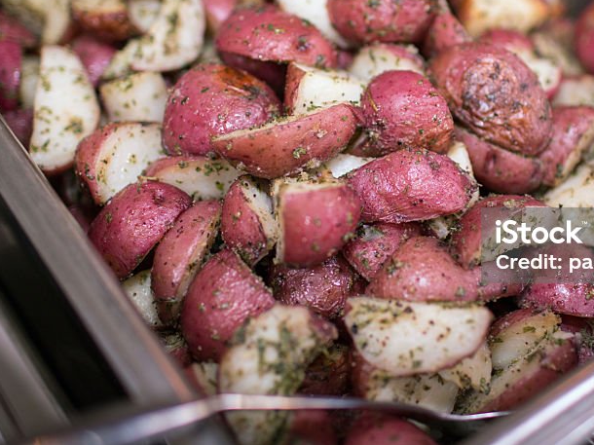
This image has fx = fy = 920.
Input: The red potato at (290, 141) from the white potato flesh at (415, 334), distance?
Output: 8 centimetres
Input: Let me know whether the white potato flesh at (415, 334) exceeds 4 centimetres in width.
Output: no
Input: How long does the red potato at (290, 141) measure from end to end?
Output: 5 centimetres
Input: how long is the thing, the white potato flesh at (415, 334)
Output: 5 centimetres
